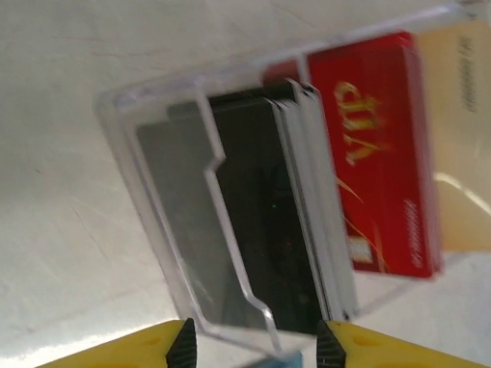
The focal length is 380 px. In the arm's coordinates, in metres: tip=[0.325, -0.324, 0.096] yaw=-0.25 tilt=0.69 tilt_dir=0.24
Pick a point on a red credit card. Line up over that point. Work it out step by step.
Red credit card: at (368, 81)
Spot straight below the gripper: (148, 264)
Error right in the image ≈ 0.056 m
Error up in the image ≈ 0.068 m
Image right, in the arm's axes = (cos(yaw), sin(yaw)) = (cos(-0.25), sin(-0.25)) = (0.969, -0.247)
Image up, in the arm's axes = (-sin(yaw), cos(yaw)) = (0.247, 0.969)
Move = error right · image right + error up · image up = 0.056 · (0.969, -0.247) + 0.068 · (0.247, 0.969) = (0.071, 0.052) m
New position = tip + move = (0.325, -0.324) + (0.071, 0.052) = (0.396, -0.272) m
Length of the move = √(0.071² + 0.052²) = 0.088 m
Already lined up (within 0.02 m)? 0.088 ≥ 0.02, so no
